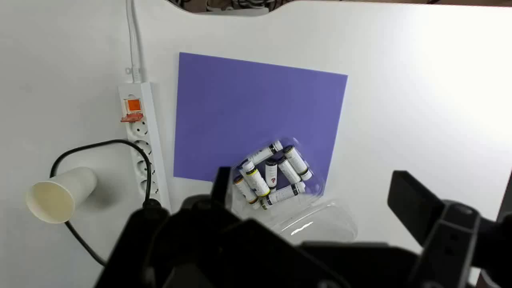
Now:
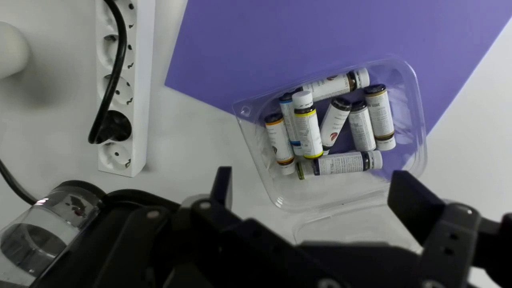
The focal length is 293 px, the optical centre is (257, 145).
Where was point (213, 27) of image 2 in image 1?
[192, 139]
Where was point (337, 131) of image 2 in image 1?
[274, 177]
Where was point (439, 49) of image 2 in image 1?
[314, 119]
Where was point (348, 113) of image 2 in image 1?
[276, 166]
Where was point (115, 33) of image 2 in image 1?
[142, 159]
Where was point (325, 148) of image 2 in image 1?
[271, 188]
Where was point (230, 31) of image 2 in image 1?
[201, 139]
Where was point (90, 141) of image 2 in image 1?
hidden
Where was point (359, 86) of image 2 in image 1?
[277, 150]
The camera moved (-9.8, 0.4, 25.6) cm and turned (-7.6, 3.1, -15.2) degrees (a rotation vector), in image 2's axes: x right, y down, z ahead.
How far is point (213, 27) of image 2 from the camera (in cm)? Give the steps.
Match in image 1: (192, 139)
Lens distortion: small
Without the rotation = (192, 139) rotated by (7.6, -3.1, 15.2) degrees = (183, 80)
Parallax in y = 80 - 27 = 53 px
Pixels from centre = 80 - 145 = -65 px
Depth = (focal length · move down - pixels from centre · move ahead) / parallax = (293 · 0.4 - (-65) · 25.6) / 53 = (117.2 - (-1664)) / 53 = 1781.2 / 53 = 33.6 cm
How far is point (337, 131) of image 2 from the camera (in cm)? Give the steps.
Match in image 1: (274, 177)
Lens distortion: small
Without the rotation = (274, 177) rotated by (7.6, -3.1, 15.2) degrees = (254, 140)
Parallax in x = 254 - 337 = -83 px
Pixels from centre = 254 - 257 = -3 px
Depth = (focal length · move right - pixels from centre · move ahead) / parallax = (293 · (-9.8) - (-3) · 25.6) / (-83) = (-2871.4 - (-76.8)) / (-83) = -2794.6 / (-83) = 33.7 cm
